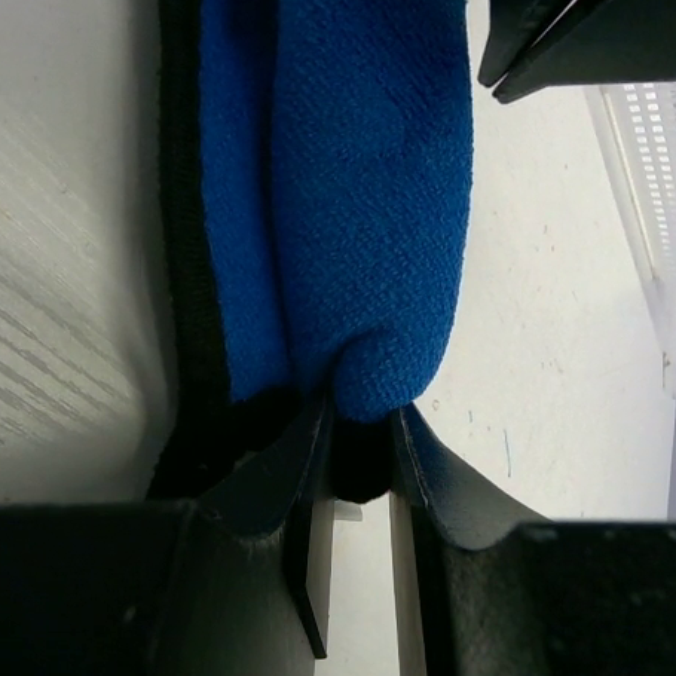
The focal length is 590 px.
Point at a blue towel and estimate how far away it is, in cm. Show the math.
Pixel: (336, 138)
Edge pixels: (204, 196), (468, 196)
Size in pixels = 468 - 204 = 264 px
Actual size ~ 5.9 cm
Distance = focal length * actual size / size in pixels = 590 * 5.9 / 264 = 13.2 cm
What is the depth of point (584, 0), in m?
0.104
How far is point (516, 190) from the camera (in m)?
0.300
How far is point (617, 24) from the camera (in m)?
0.098
